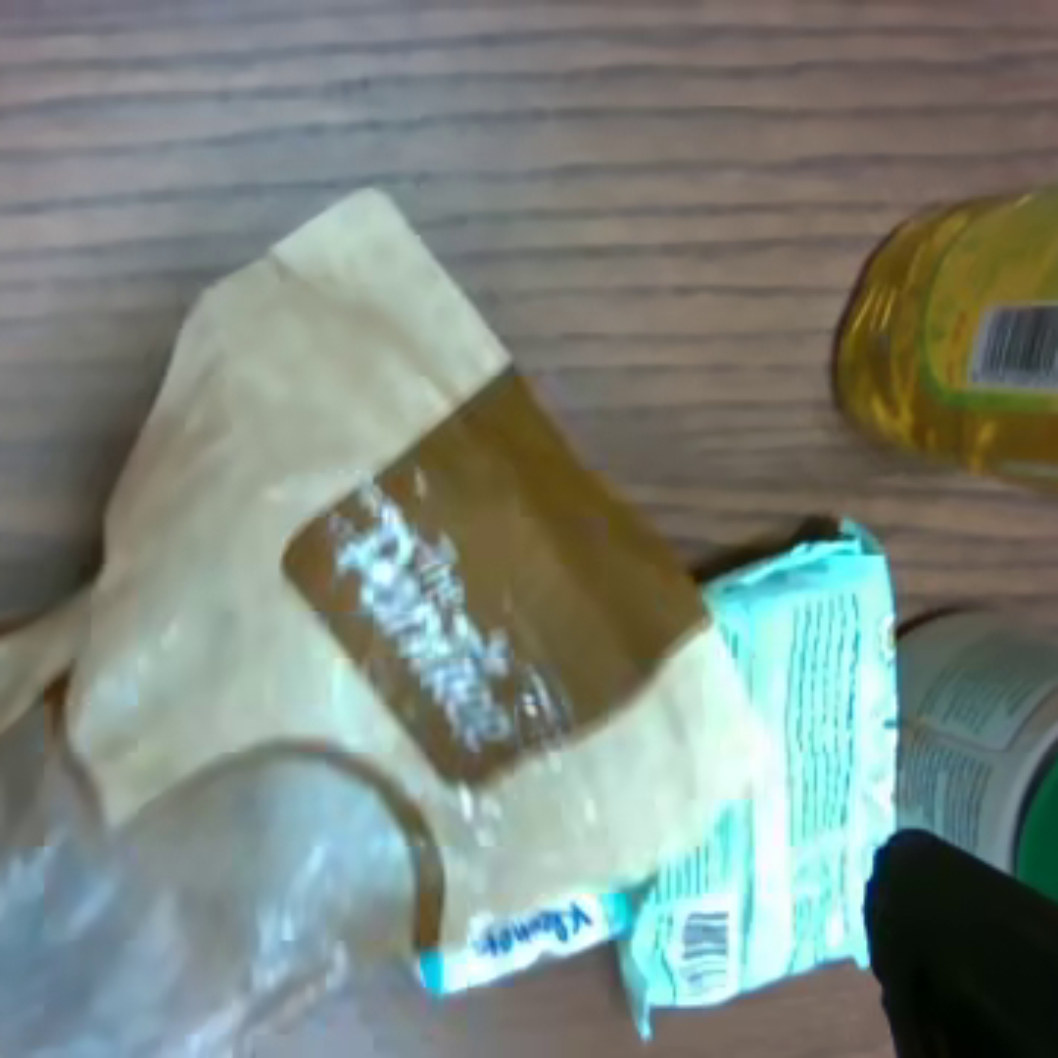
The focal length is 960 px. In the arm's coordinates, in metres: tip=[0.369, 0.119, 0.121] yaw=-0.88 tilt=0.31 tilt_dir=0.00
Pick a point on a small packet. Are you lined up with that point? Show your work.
Small packet: pixel (750, 909)
Going straight down, the gripper lands at: (325, 641)
Gap right in the image ≈ 0.102 m
Gap up in the image ≈ -0.081 m
Image right, in the arm's axes = (cos(yaw), sin(yaw)) = (cos(-0.88), sin(-0.88)) = (0.637, -0.771)
Image up, in the arm's axes = (-sin(yaw), cos(yaw)) = (0.771, 0.637)
Move = gap right · image right + gap up · image up = 0.102 · (0.637, -0.771) + (-0.081) · (0.771, 0.637) = (0.003, -0.130) m
Goal = tip + move = (0.369, 0.119) + (0.003, -0.130) = (0.372, -0.011) m
Length of the move = √(0.003² + (-0.130)²) = 0.130 m
Lined up (within 0.02 m)? 0.130 ≥ 0.02, so no
